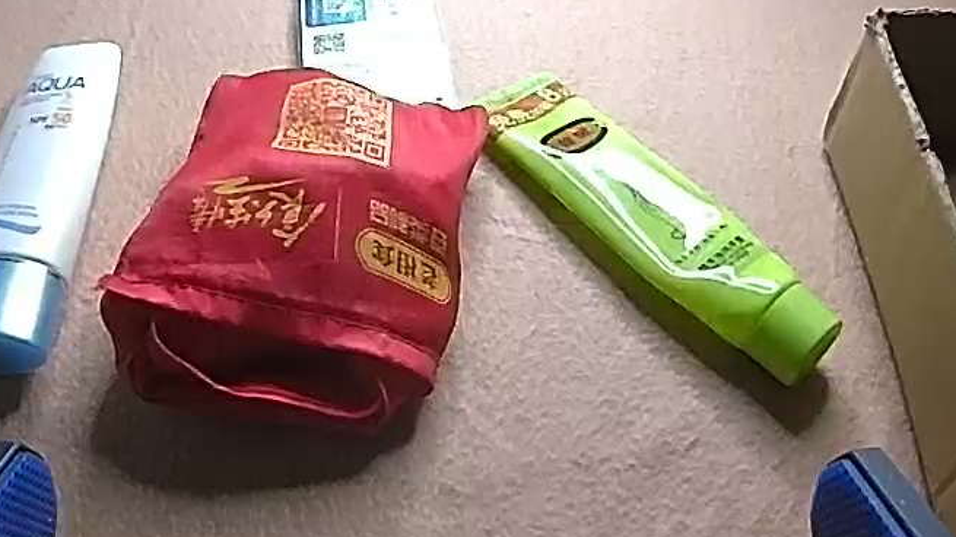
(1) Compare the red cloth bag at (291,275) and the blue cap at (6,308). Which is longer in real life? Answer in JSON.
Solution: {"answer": "red cloth bag"}
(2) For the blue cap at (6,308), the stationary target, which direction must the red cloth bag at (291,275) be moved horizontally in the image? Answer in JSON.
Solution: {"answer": "left"}
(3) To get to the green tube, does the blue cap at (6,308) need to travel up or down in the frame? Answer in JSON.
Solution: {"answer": "up"}
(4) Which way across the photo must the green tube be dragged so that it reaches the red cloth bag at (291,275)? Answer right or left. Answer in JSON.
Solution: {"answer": "left"}
